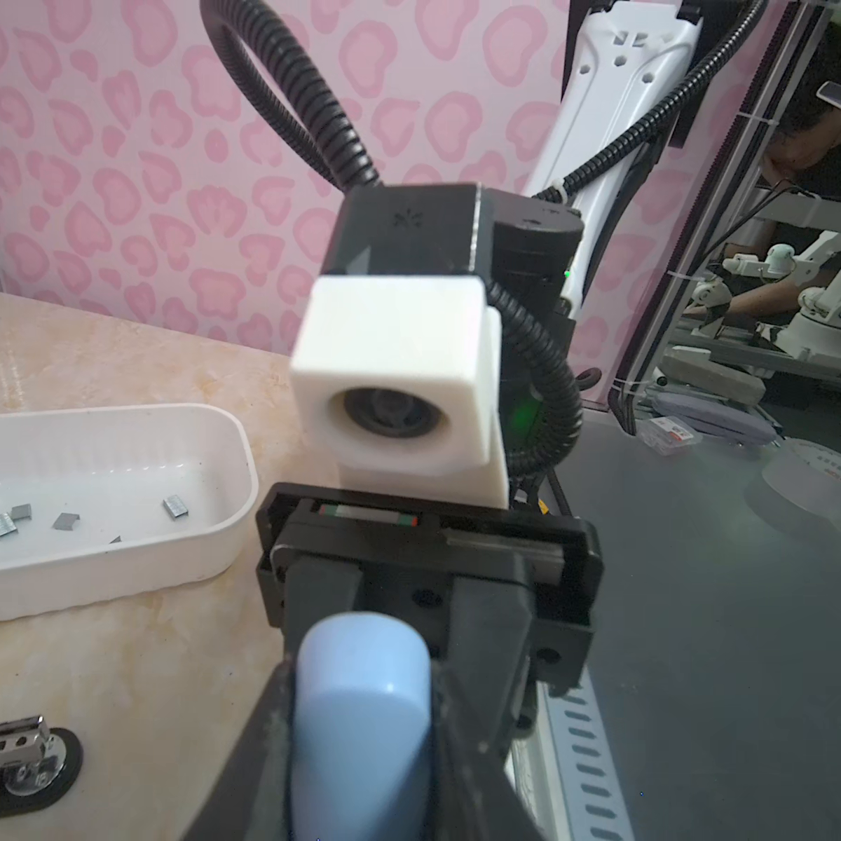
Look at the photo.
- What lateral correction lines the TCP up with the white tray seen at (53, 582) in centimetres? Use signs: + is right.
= -20.1
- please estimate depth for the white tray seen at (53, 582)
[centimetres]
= 31.4
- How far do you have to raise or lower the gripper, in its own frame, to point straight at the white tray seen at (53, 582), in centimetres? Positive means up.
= -14.4
